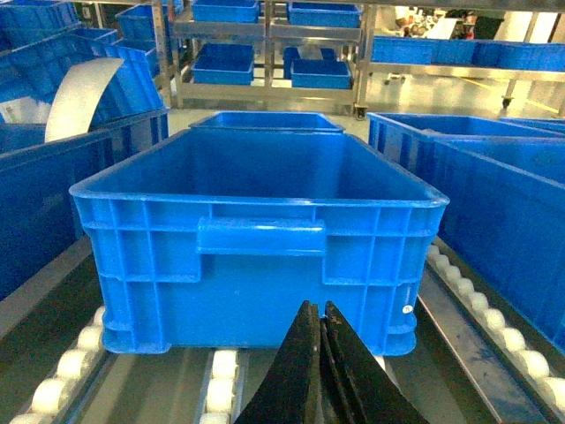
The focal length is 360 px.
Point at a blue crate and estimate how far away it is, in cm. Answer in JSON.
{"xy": [221, 225], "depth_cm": 27.8}
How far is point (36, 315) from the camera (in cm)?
38.5
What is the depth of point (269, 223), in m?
0.282
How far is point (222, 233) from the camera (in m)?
0.279
